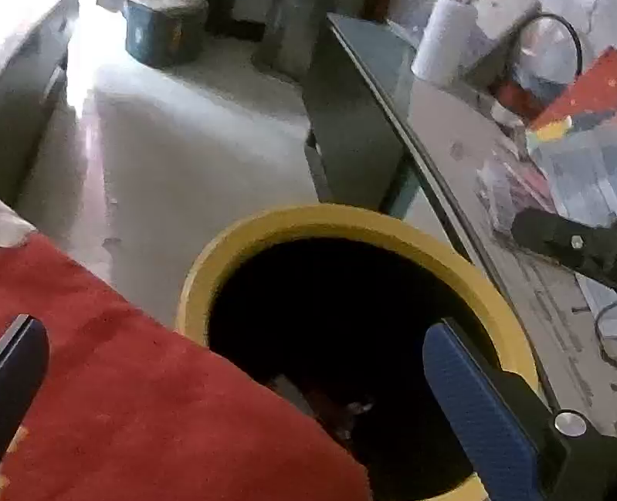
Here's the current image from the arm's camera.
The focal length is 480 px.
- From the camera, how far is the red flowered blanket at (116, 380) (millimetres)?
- 180 mm
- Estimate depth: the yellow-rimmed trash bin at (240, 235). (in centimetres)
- 35.2 cm
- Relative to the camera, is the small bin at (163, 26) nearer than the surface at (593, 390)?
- Nope
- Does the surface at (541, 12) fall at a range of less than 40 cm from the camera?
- Nope
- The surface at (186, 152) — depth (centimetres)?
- 130.0 cm
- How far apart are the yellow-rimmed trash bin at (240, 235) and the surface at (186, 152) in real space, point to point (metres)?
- 1.029 m
